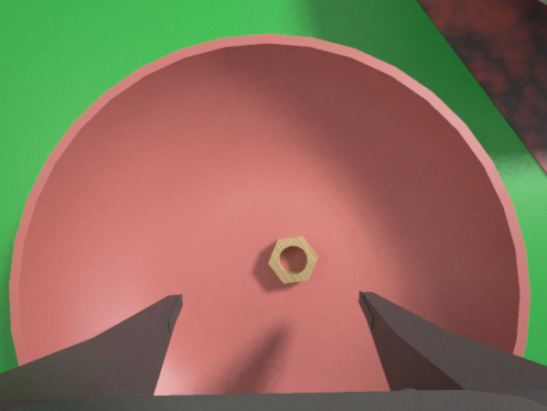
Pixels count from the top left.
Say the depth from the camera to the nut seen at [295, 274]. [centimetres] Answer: Maybe 13.7 cm.
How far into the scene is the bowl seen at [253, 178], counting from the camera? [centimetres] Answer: Depth: 14.8 cm.
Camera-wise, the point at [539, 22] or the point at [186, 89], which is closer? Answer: The point at [186, 89] is closer.
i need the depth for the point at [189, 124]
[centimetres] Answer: About 13.7 cm.
